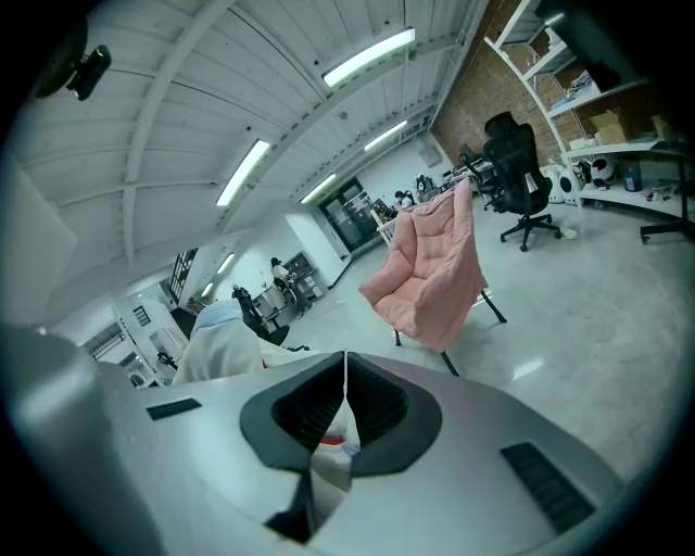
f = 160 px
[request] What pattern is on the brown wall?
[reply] Brick
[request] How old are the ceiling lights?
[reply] Can't tell from the photo.
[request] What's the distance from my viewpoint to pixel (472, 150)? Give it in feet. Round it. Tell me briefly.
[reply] Its depth is about 9 feet.
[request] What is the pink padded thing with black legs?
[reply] It is an armchair.
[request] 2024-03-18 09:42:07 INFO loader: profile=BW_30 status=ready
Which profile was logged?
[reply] The logged profile is BW_30.
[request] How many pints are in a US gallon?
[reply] There are 8 US pints in a US gallon.
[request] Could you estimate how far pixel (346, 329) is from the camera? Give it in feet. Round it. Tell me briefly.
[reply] It's 7 feet away.
